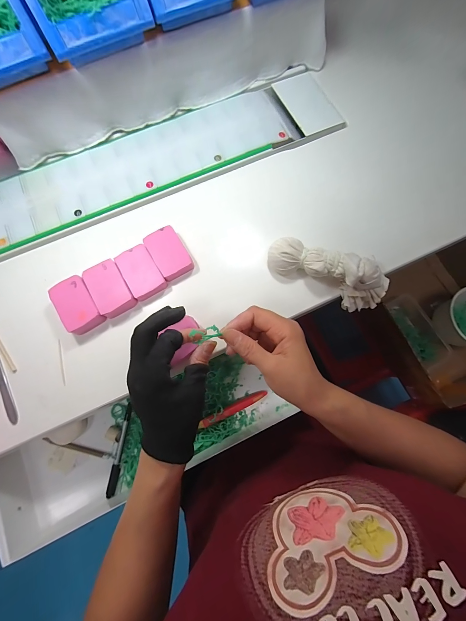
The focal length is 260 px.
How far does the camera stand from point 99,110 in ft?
1.26

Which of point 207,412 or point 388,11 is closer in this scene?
point 207,412

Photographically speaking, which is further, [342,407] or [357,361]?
[357,361]

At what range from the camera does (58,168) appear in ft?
1.31

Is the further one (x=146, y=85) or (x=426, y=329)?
(x=426, y=329)

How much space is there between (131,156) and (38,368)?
343 millimetres

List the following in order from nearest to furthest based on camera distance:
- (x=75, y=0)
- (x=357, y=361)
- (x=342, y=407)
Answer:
(x=342, y=407) < (x=75, y=0) < (x=357, y=361)

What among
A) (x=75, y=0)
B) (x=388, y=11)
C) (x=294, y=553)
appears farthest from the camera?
(x=388, y=11)

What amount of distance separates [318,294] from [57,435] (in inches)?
17.78

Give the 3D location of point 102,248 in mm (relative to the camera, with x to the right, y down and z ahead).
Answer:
(-201, -95, 394)

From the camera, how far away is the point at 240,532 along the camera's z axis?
0.703ft

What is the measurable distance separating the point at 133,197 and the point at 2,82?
0.18 m

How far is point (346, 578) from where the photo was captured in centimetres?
15.9

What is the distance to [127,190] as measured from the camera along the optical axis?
0.39 meters

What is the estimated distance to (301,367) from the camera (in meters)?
0.24

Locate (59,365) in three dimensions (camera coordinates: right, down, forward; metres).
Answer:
(-0.229, 0.073, 0.337)

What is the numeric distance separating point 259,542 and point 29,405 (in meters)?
0.31

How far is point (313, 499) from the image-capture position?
223 mm

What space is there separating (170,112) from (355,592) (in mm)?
596

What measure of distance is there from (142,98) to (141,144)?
6.1 centimetres

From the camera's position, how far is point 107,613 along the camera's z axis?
22.4 cm

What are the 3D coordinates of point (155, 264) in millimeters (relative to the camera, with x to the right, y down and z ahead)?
(-107, -64, 353)

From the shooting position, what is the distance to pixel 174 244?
361mm
